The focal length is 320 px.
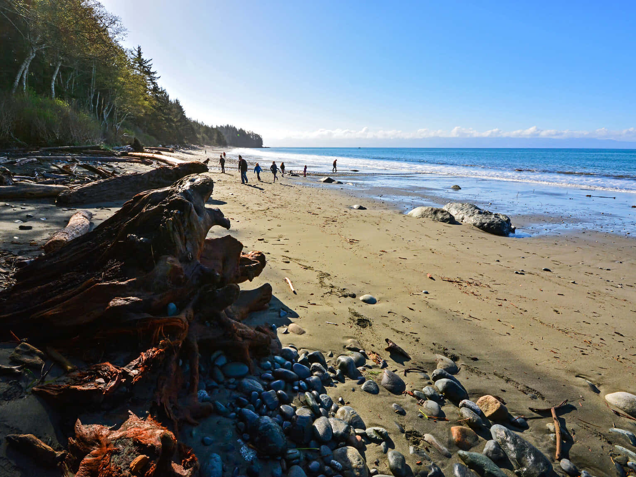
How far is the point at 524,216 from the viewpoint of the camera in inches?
580

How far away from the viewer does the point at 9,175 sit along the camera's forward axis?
9334mm

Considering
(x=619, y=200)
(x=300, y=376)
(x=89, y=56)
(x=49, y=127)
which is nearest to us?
(x=300, y=376)

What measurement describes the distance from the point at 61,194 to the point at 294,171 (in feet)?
98.9

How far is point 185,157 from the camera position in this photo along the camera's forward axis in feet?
123

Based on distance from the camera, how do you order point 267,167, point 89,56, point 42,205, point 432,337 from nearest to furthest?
1. point 432,337
2. point 42,205
3. point 89,56
4. point 267,167

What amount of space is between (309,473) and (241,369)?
3.57ft

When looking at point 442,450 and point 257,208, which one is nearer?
point 442,450

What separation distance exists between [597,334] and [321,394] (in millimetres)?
4660

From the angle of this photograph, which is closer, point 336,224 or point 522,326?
point 522,326

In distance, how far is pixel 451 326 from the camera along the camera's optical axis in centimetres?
481

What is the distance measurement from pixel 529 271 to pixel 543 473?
237 inches

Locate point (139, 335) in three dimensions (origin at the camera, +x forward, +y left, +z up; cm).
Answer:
(247, 140, -76)

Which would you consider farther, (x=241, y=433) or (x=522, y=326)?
(x=522, y=326)

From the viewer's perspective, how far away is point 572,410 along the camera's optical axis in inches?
135

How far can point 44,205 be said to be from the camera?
7952mm

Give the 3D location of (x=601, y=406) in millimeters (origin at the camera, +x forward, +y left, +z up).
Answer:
(3528, -3108, -1845)

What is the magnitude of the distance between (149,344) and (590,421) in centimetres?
433

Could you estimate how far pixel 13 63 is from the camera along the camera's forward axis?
102ft

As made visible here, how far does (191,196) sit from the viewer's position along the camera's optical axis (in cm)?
354

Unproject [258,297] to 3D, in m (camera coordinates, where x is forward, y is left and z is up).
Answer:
(4.28, 0.80, -0.79)

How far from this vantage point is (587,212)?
1575 centimetres

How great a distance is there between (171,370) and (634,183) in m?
41.1
